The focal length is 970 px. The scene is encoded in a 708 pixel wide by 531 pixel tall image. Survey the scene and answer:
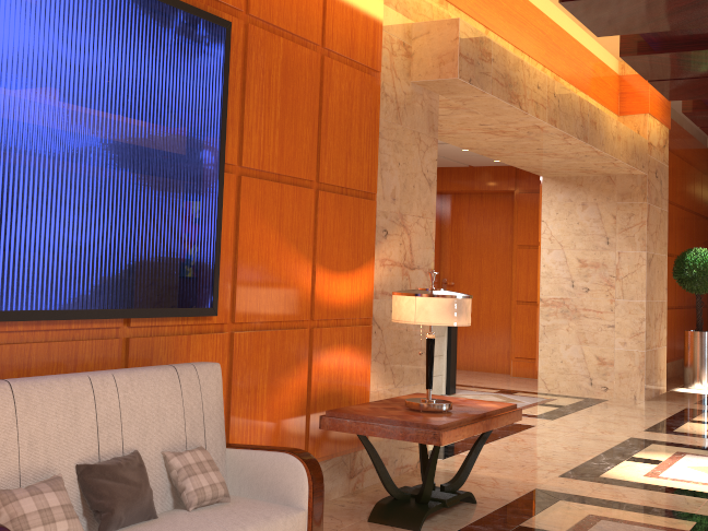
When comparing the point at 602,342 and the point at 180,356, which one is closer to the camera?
the point at 180,356

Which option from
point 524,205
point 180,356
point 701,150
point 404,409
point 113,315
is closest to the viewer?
point 113,315

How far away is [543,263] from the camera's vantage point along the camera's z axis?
1266 cm

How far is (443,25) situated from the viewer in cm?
671

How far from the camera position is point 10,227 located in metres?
3.51

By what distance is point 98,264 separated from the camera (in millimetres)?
3944

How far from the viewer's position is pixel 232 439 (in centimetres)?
494

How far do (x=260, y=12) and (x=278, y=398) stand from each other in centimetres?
208

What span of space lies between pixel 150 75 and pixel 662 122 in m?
9.96

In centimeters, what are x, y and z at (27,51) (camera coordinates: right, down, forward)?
(-123, -81, 355)

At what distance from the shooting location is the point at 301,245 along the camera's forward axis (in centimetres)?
547

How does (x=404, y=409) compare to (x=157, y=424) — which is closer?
(x=157, y=424)

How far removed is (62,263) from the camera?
3761 mm

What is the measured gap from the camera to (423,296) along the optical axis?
544cm

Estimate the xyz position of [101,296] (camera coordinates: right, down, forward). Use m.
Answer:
(-1.05, 0.13, 3.96)

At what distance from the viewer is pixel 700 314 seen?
13997mm

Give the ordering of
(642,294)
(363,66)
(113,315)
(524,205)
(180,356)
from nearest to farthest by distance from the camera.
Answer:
(113,315)
(180,356)
(363,66)
(642,294)
(524,205)

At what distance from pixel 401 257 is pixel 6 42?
12.3 ft

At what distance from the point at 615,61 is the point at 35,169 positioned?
32.3ft

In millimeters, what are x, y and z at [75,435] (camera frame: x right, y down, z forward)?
(-1016, 620, 3528)

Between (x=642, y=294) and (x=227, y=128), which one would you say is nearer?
(x=227, y=128)

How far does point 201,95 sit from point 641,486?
4271 mm

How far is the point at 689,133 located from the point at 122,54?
47.2ft
